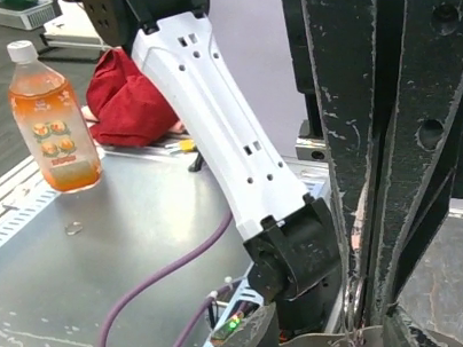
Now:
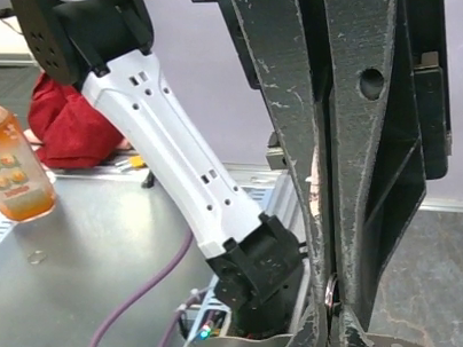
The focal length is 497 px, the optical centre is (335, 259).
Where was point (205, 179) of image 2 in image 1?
[248, 150]
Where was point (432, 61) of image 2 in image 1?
moved
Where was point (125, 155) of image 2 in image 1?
[176, 138]
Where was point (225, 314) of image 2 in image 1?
[257, 306]
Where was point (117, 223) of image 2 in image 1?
[158, 204]
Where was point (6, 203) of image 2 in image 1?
[52, 171]
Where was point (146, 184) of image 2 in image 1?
[192, 168]
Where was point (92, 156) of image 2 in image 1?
[143, 135]
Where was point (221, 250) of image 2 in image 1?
[259, 228]
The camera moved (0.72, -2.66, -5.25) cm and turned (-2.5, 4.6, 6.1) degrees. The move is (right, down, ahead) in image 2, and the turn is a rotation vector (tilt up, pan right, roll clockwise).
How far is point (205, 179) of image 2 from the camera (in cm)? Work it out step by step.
Match in image 1: (248, 150)
Lens distortion: small
Without the rotation = (248, 150) rotated by (2.5, -4.6, -6.1) degrees = (192, 137)
Disparity in y = 137 - 179 = -42 px
Pixels from centre = 137 - 259 = -122 px
Depth = (focal length · move down - pixels from centre · move ahead) / disparity = (497 · (-2.66) - (-122) · (-5.25)) / (-42) = (-1322.02 - 640.5) / (-42) = -1962.52 / (-42) = 46.7 cm
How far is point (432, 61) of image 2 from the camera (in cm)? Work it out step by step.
Match in image 1: it moved, so can't triangulate
Depth ≈ 17.5 cm
